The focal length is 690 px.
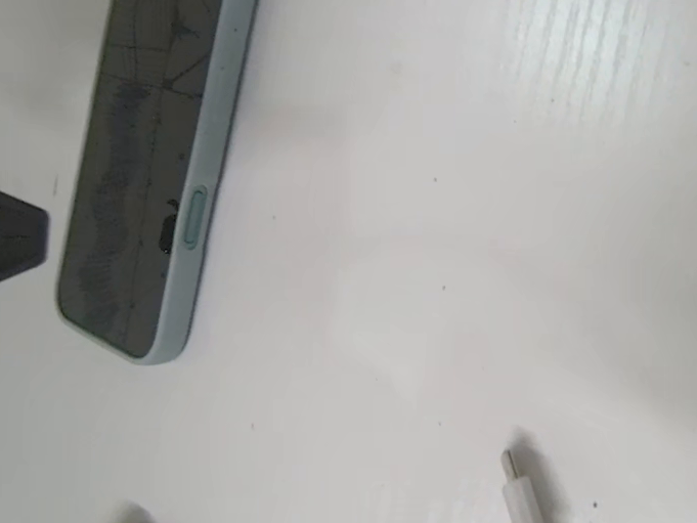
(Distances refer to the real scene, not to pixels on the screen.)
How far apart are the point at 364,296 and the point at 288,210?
0.045m

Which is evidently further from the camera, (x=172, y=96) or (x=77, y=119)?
(x=77, y=119)

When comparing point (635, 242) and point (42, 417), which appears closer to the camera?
point (635, 242)

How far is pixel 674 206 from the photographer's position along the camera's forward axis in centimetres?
15.2

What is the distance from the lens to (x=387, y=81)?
22.3cm

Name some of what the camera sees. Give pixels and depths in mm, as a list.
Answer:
- plug [523,506]: 168 mm

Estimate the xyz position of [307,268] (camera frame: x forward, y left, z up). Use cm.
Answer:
(23.9, 1.0, -0.2)

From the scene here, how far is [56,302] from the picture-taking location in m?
0.322

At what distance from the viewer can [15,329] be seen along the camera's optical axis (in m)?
0.365

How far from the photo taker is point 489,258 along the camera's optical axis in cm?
18.9

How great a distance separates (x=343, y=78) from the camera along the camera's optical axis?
0.776ft

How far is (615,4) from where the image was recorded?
0.168 m

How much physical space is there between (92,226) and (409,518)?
0.173 metres

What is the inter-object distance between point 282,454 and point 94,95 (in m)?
0.158

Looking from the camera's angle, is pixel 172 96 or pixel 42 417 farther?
pixel 42 417

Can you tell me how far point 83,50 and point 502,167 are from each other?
22.9cm

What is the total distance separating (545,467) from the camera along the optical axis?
6.74 inches

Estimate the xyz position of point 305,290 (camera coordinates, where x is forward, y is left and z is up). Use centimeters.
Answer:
(23.9, 1.1, -0.8)
